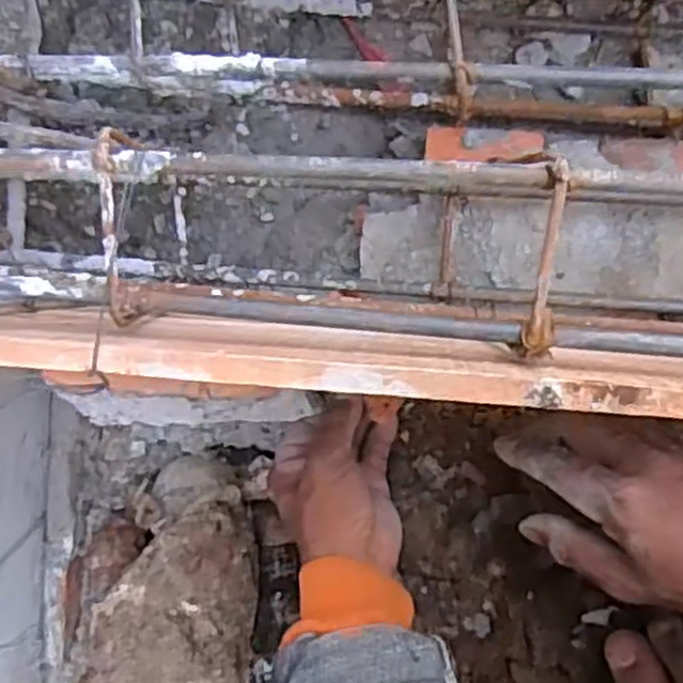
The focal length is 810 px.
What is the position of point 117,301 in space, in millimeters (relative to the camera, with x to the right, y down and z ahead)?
(-101, -19, 364)

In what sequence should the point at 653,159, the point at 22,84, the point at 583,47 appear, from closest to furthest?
the point at 22,84 < the point at 653,159 < the point at 583,47

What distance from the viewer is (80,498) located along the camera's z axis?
0.62 meters

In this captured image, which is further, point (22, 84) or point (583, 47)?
point (583, 47)

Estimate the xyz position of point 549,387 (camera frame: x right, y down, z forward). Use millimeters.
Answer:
(86, 18, 335)

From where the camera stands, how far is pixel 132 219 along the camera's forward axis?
0.61 metres

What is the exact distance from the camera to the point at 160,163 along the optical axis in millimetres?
354

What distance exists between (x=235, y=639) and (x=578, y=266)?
0.34 m

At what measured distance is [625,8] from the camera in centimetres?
58.0

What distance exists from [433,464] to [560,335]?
274 mm

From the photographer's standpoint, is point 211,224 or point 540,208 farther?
point 211,224

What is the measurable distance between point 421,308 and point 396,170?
0.11 m

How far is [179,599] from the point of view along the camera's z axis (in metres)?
0.55

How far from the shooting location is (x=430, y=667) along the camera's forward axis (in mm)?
427

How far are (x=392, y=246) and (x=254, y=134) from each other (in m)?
0.15

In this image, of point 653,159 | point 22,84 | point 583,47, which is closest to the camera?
point 22,84

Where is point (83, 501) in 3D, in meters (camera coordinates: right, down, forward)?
(-0.196, 0.120, 0.626)

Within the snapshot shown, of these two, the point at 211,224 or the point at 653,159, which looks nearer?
the point at 653,159

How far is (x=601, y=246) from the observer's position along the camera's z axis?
0.54 m

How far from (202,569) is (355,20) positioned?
0.41 metres

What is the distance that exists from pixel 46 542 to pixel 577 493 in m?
0.39

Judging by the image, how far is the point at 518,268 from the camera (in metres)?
0.54

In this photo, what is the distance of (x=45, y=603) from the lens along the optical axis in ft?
2.02
